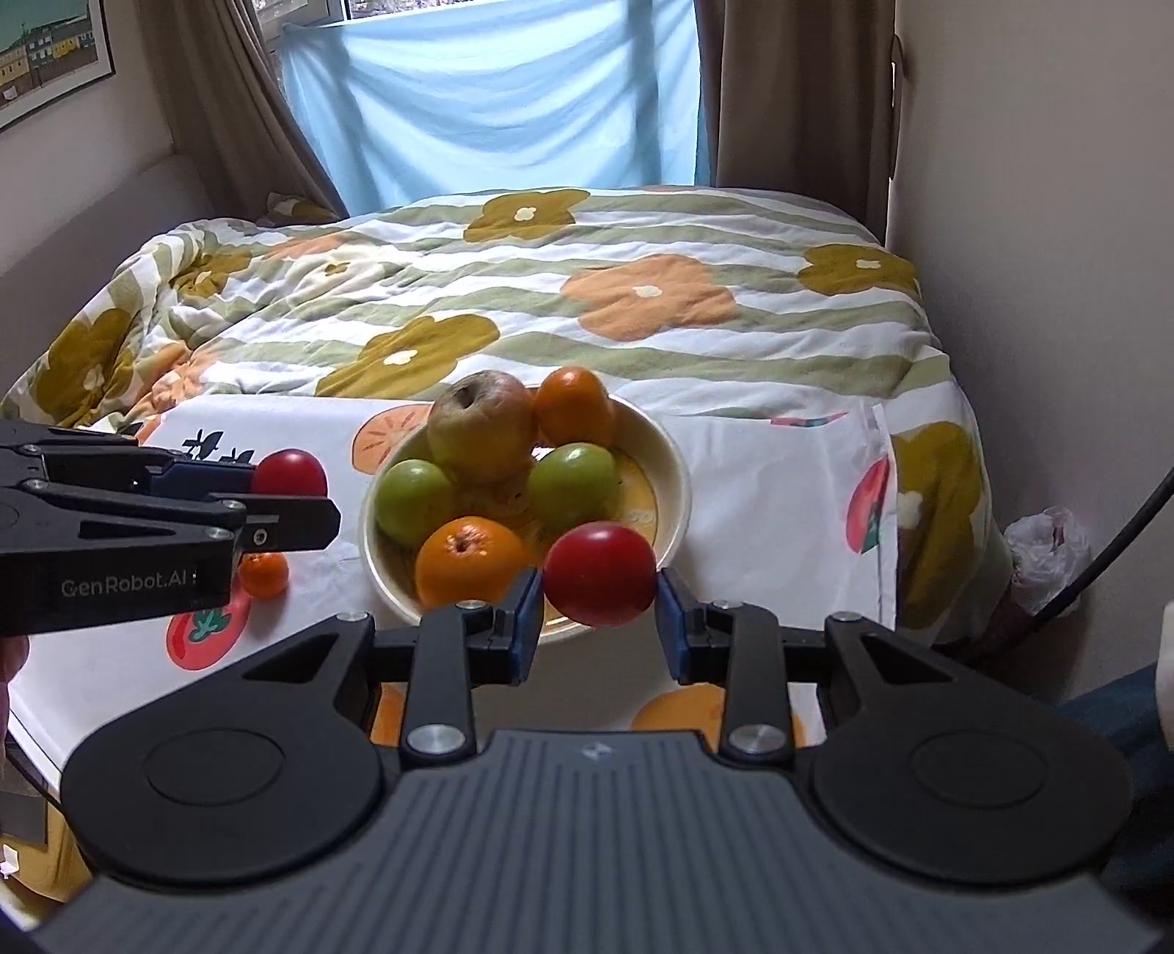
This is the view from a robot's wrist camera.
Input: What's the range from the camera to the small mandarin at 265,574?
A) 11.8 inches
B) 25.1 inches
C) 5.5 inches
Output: A) 11.8 inches
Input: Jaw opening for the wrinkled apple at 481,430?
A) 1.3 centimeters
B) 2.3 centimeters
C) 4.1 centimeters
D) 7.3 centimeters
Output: D) 7.3 centimeters
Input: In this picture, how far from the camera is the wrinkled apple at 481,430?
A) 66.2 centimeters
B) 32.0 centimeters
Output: B) 32.0 centimeters
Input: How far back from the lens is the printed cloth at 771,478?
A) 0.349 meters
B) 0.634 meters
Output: A) 0.349 meters
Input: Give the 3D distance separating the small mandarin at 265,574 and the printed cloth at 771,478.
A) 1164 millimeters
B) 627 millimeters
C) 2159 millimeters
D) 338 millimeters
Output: D) 338 millimeters
